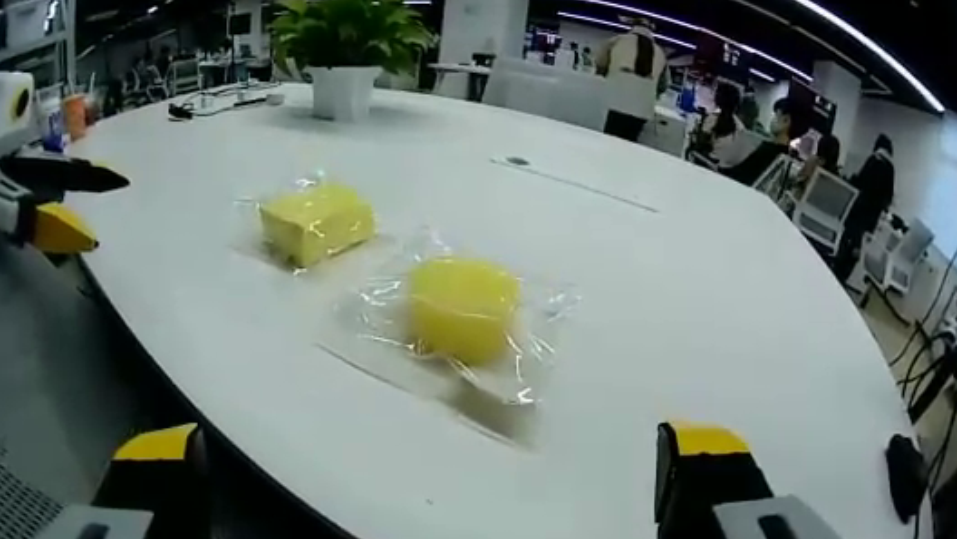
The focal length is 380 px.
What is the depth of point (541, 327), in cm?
28.2
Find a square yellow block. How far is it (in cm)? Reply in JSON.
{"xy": [310, 224], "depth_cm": 30.9}
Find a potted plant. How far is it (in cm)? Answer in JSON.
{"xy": [343, 37], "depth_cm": 67.8}
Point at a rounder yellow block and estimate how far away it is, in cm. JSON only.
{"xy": [463, 300], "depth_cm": 23.8}
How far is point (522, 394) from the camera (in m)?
0.226
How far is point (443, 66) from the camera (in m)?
3.217
